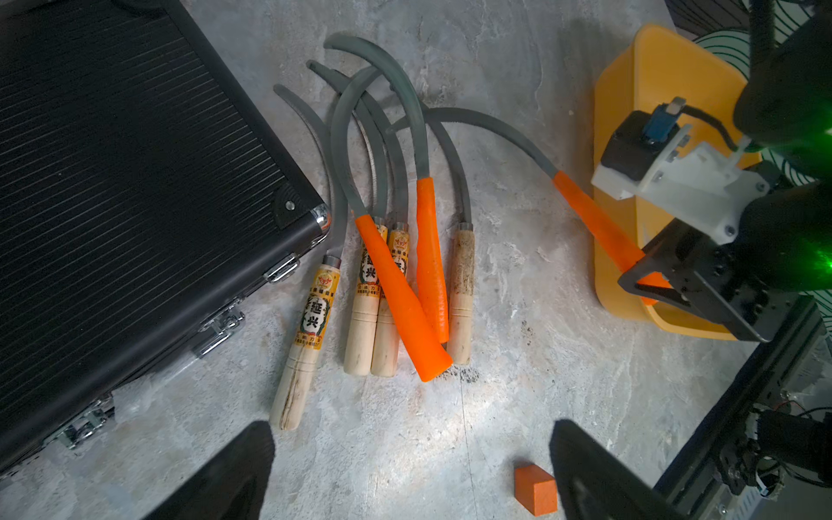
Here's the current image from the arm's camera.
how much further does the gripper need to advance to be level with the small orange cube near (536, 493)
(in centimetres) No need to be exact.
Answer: approximately 10 centimetres
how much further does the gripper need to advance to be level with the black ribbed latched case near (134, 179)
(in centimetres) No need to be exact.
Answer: approximately 12 centimetres
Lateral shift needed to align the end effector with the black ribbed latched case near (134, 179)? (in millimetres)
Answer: 172 millimetres to the left
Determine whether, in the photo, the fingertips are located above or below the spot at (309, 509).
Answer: above
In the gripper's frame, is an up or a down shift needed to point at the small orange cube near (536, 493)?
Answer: down
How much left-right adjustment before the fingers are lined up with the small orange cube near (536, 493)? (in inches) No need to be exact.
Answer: 5 inches to the right
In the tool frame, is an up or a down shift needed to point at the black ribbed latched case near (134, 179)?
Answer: up
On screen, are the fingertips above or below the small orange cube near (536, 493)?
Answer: above
